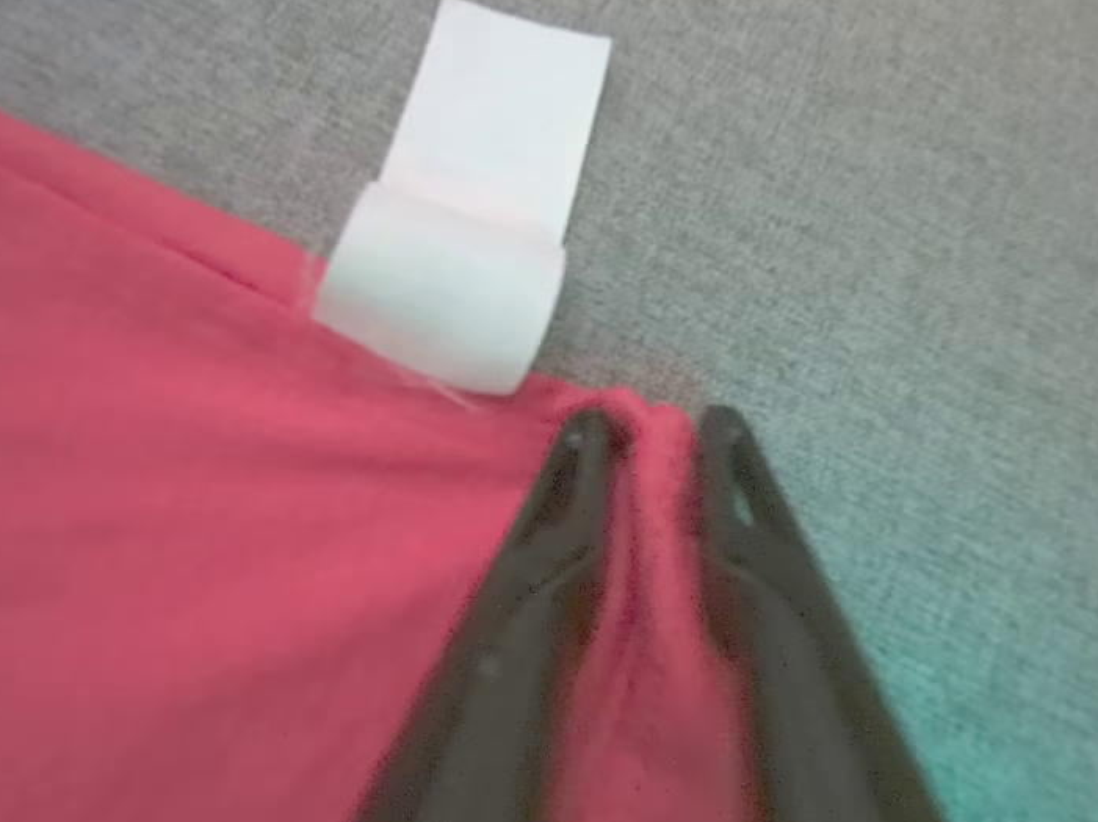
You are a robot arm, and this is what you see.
1. Tell me how wide the white fabric tag at x=442, y=281 is. (Unit: m)
0.024
2. Estimate how far from the lens the garment at x=72, y=528 is. (Unit: m)
0.079
